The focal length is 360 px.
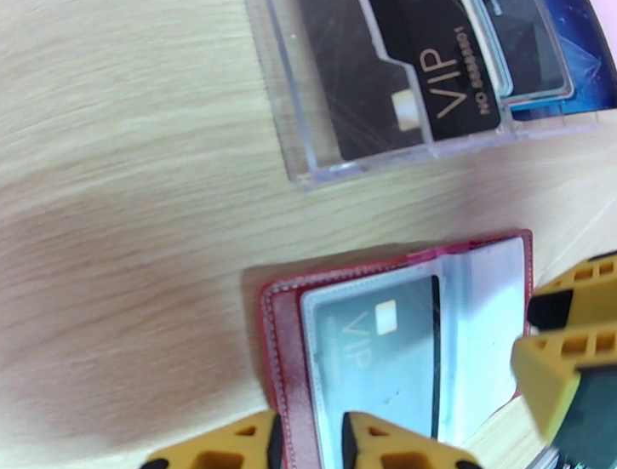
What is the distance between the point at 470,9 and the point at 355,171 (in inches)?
2.76

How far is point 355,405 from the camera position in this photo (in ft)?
0.391

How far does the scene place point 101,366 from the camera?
0.294 feet

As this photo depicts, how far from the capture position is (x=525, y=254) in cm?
17.0

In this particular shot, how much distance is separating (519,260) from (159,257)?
0.169m

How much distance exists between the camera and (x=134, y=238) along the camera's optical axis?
0.311 ft

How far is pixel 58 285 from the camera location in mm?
84

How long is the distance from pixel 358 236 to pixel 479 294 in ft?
0.226

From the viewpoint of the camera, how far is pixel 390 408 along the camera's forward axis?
0.412 feet

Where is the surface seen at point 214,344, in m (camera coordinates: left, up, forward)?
(0.029, -0.034, 0.106)

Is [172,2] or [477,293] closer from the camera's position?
[172,2]

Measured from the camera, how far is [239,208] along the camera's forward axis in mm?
109

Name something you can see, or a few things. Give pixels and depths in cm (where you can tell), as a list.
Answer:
- clear rack (305, 154)
- card holder (279, 341): 11.3 cm

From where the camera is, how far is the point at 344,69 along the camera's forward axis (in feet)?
0.336

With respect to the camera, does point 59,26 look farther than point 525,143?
No

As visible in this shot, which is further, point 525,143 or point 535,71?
point 525,143

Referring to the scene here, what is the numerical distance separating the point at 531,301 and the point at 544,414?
0.054 metres

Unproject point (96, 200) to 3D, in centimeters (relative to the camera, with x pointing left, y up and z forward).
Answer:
(6.1, 1.0, 8.9)
